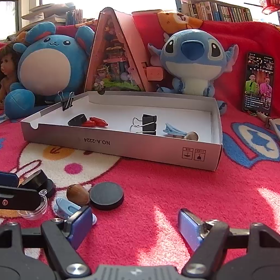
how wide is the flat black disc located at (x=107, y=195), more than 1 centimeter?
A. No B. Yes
B
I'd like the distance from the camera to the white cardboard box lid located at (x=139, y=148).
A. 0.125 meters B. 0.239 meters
B
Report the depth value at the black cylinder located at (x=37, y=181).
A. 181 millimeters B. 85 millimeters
A
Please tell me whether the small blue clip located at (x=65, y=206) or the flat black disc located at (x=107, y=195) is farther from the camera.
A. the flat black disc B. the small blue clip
A
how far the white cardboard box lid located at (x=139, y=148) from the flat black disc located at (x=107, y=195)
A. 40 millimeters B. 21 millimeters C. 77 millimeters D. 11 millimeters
C
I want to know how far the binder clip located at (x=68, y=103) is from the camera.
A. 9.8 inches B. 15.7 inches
B
